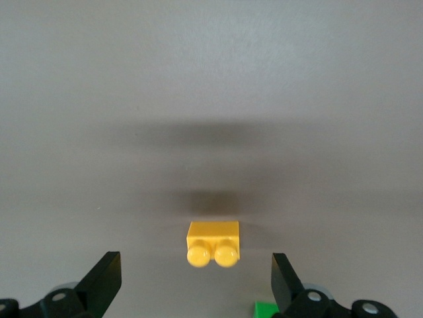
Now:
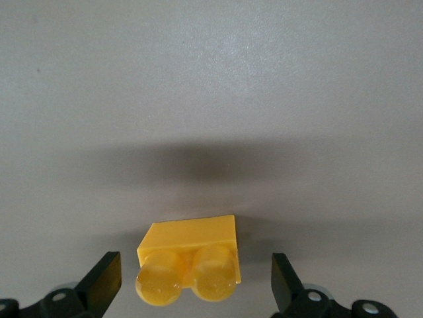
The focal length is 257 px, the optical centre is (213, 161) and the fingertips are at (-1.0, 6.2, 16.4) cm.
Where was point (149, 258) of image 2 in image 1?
[192, 243]
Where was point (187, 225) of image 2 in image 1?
[210, 225]
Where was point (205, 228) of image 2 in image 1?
[221, 228]
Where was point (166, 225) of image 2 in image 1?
[199, 224]
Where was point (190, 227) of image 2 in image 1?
[213, 227]
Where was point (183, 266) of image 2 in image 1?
[210, 248]
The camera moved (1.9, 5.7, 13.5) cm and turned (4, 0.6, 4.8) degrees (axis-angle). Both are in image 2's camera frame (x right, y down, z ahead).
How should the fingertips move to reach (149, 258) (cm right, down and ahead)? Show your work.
Same point in image 1: (192, 243)
Lens distortion: small
With the camera's turn undone = (192, 243) rotated by (-4, -0.6, -4.8) degrees = (197, 265)
Disparity in x = 197 - 149 = 48 px
Pixels from centre = 197 - 213 = -16 px
Depth = (focal length × move right - pixels from centre × move ahead) / disparity = (257 × 1.9 - (-16) × 13.5) / 48 = (488.3 - (-216)) / 48 = 704.3 / 48 = 14.7 cm
Right of the camera = (x - centre x) × depth / focal length = (149 - 213) × 14.7 / 257 = -3.7 cm
Down from the camera = (y - centre y) × depth / focal length = (258 - 161) × 14.7 / 257 = 5.5 cm
Offset = (right, down, depth) - fingertips = (-3.7, 5.5, 14.7) - (-1.0, 6.2, 16.4) = (-2.7, -0.7, -1.7) cm
Would closing now pinch that exact spot? maybe
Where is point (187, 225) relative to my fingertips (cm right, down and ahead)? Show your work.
Same point in image 1: (210, 225)
Lens distortion: small
With the camera's turn undone = (210, 225) rotated by (-4, -0.6, -4.8) degrees = (213, 245)
Disparity in x = 213 - 187 = 26 px
Pixels from centre = 213 - 213 = 0 px
Depth = (focal length × move right - pixels from centre × move ahead) / disparity = (257 × 1.9 - 0 × 13.5) / 26 = (488.3 - 0) / 26 = 488.3 / 26 = 18.8 cm
Right of the camera = (x - centre x) × depth / focal length = (187 - 213) × 18.8 / 257 = -1.9 cm
Down from the camera = (y - centre y) × depth / focal length = (225 - 161) × 18.8 / 257 = 4.7 cm
Offset = (right, down, depth) - fingertips = (-1.9, 4.7, 18.8) - (-1.0, 6.2, 16.4) = (-0.9, -1.5, 2.4) cm
Would closing now pinch that exact spot? no
